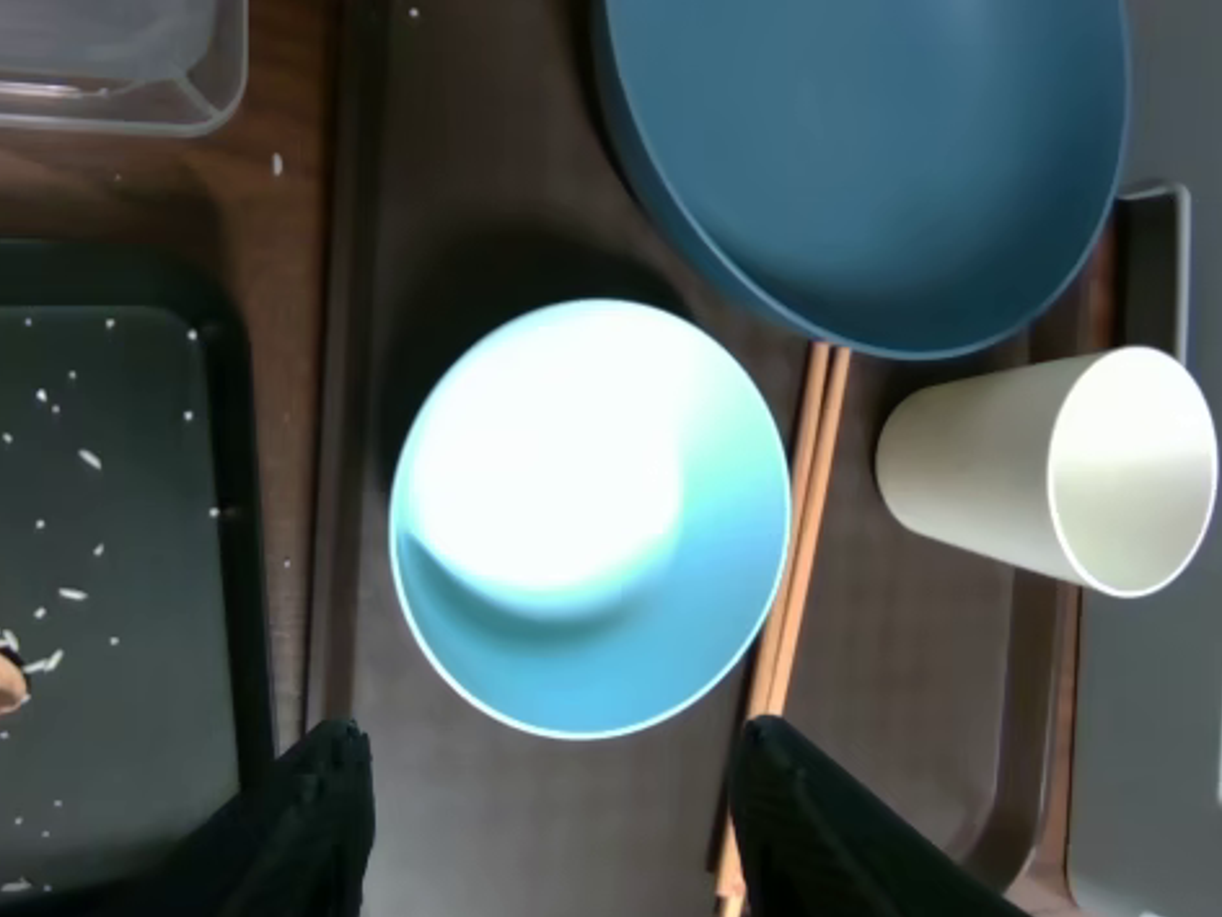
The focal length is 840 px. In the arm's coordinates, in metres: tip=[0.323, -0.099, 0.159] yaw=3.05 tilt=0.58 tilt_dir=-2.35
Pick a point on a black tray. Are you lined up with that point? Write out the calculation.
Black tray: pixel (138, 744)
Where the gripper would land: (326, 565)
Offset right in the picture: about -0.050 m
Offset up in the picture: about -0.048 m
Picture right, in the arm's axes = (cos(yaw), sin(yaw)) = (cos(3.05), sin(3.05)) = (-0.996, 0.091)
Picture up, in the arm's axes = (-sin(yaw), cos(yaw)) = (-0.091, -0.996)
Move = offset right * picture right + offset up * picture up = -0.050 * (-0.996, 0.091) + (-0.048) * (-0.091, -0.996) = (0.054, 0.043) m
Target = tip + move = (0.323, -0.099) + (0.054, 0.043) = (0.377, -0.056) m
Distance to move = sqrt(0.054^2 + 0.043^2) = 0.069 m
Lined up (within 0.02 m)? 0.069 >= 0.02, so no
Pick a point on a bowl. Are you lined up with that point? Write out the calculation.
Bowl: pixel (594, 498)
Where the gripper would land: (326, 565)
Offset right in the picture: about 0.085 m
Offset up in the picture: about 0.019 m
Picture right, in the arm's axes = (cos(yaw), sin(yaw)) = (cos(3.05), sin(3.05)) = (-0.996, 0.091)
Picture up, in the arm's axes = (-sin(yaw), cos(yaw)) = (-0.091, -0.996)
Move = offset right * picture right + offset up * picture up = 0.085 * (-0.996, 0.091) + 0.019 * (-0.091, -0.996) = (-0.086, -0.011) m
Target = tip + move = (0.323, -0.099) + (-0.086, -0.011) = (0.237, -0.110) m
Distance to move = sqrt((-0.086)^2 + (-0.011)^2) = 0.087 m
Lined up (within 0.02 m)? 0.087 >= 0.02, so no
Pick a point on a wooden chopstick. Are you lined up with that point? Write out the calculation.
Wooden chopstick: pixel (824, 392)
Where the gripper would land: (326, 565)
Offset right in the picture: about 0.178 m
Offset up in the picture: about 0.056 m
Picture right, in the arm's axes = (cos(yaw), sin(yaw)) = (cos(3.05), sin(3.05)) = (-0.996, 0.091)
Picture up, in the arm's axes = (-sin(yaw), cos(yaw)) = (-0.091, -0.996)
Move = offset right * picture right + offset up * picture up = 0.178 * (-0.996, 0.091) + 0.056 * (-0.091, -0.996) = (-0.182, -0.040) m
Target = tip + move = (0.323, -0.099) + (-0.182, -0.040) = (0.141, -0.139) m
Distance to move = sqrt((-0.182)^2 + (-0.040)^2) = 0.186 m
Lined up (within 0.02 m)? 0.186 >= 0.02, so no
